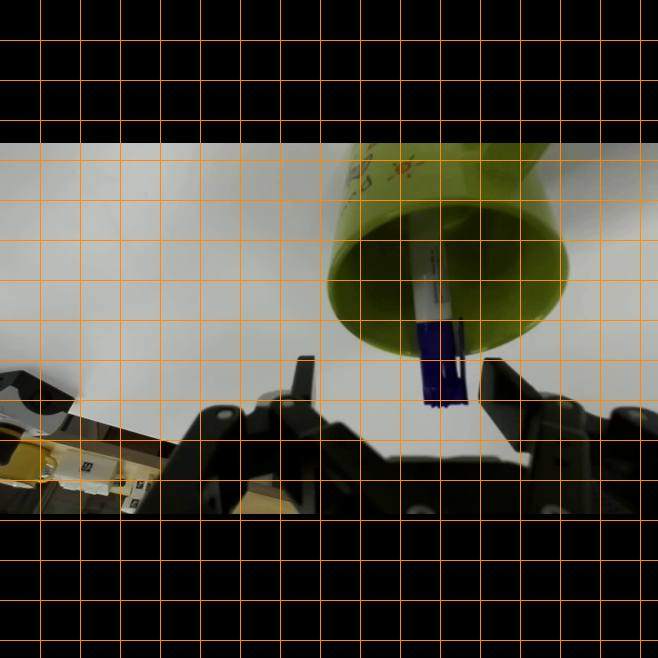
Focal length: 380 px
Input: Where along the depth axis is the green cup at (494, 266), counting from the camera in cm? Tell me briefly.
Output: About 18.5 cm.
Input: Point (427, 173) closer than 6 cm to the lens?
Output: No
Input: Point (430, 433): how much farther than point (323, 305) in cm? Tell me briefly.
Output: Around 18.2 cm, I think.
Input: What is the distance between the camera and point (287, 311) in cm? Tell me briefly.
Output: The camera is 31.6 cm from point (287, 311).
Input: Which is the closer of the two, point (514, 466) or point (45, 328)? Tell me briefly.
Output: point (514, 466)
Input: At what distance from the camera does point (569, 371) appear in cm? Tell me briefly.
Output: 34.5 cm or so.
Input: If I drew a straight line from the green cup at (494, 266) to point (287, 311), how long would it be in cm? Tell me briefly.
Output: Around 17.6 cm, point to point.
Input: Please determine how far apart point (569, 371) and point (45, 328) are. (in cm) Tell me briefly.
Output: Somewhere around 51.1 cm.
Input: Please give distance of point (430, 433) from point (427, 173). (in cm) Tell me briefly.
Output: About 40.9 cm.
